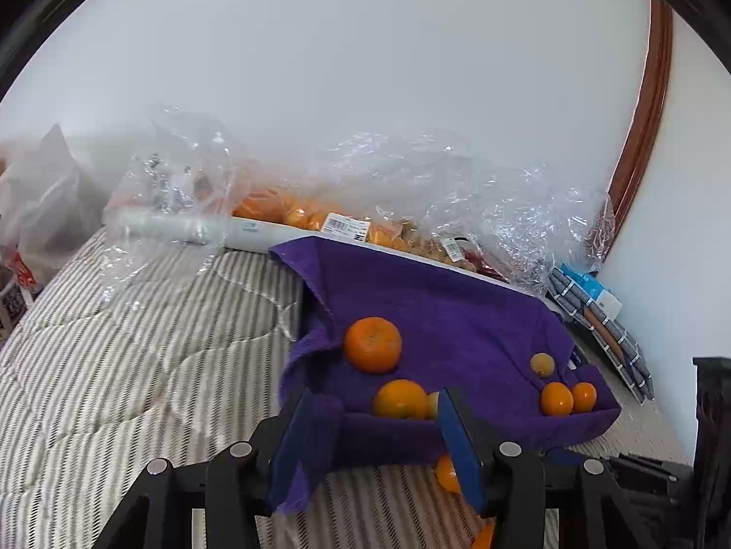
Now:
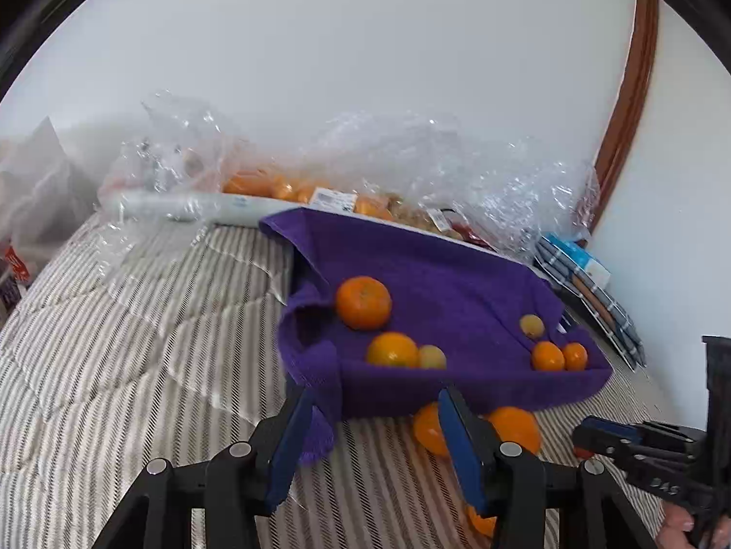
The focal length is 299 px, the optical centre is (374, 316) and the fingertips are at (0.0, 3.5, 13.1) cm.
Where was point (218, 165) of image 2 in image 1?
[227, 190]
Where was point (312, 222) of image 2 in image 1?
[323, 253]
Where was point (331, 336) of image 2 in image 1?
[339, 380]
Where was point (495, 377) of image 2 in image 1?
[503, 422]
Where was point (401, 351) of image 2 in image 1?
[410, 399]
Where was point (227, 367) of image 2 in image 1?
[232, 407]
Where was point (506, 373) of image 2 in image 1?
[515, 417]
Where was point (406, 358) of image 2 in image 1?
[415, 406]
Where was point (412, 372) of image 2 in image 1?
[420, 425]
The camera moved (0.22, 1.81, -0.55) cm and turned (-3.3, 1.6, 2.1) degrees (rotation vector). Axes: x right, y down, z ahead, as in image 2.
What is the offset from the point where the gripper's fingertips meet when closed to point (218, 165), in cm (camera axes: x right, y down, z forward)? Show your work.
Same point in image 1: (227, 190)
Lens distortion: too large to triangulate
Depth ≈ 22.0 cm
Right of the camera ≈ -14.2 cm
Down from the camera ≈ -13.8 cm
From the fingertips = (right, down, depth) - fingertips = (-14.2, -13.8, 22.0) - (0.0, 3.5, 13.1) = (-14.2, -17.3, 8.9) cm
Would the fingertips close on that exact spot? no
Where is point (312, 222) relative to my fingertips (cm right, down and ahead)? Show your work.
Same point in image 1: (323, 253)
Lens distortion: too large to triangulate
Depth ≈ 28.6 cm
Right of the camera ≈ -6.2 cm
Down from the camera ≈ -9.5 cm
From the fingertips = (right, down, depth) - fingertips = (-6.2, -9.5, 28.6) - (0.0, 3.5, 13.1) = (-6.2, -13.0, 15.5) cm
Would the fingertips close on that exact spot? no
